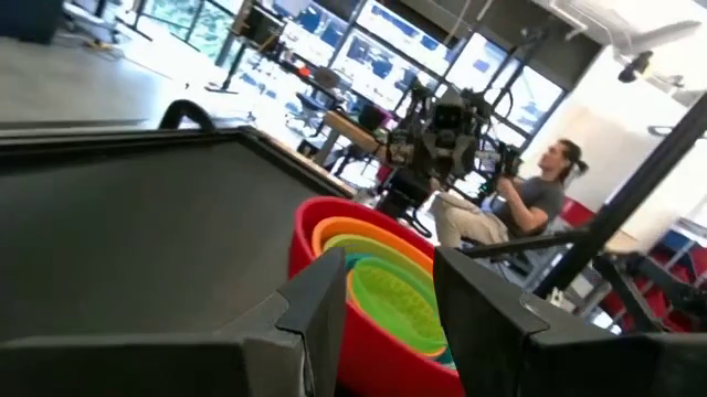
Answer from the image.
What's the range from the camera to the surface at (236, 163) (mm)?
695 mm
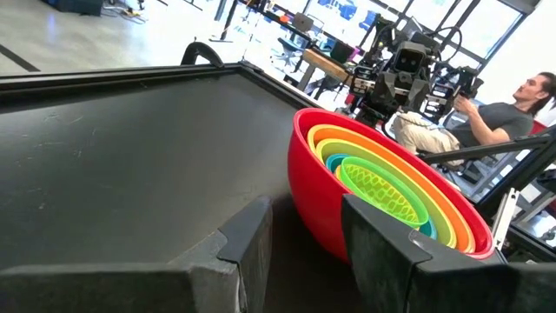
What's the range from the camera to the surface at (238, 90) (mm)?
696 mm
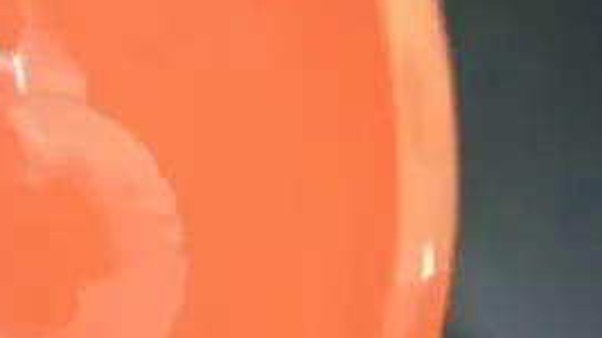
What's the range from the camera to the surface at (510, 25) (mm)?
212 mm
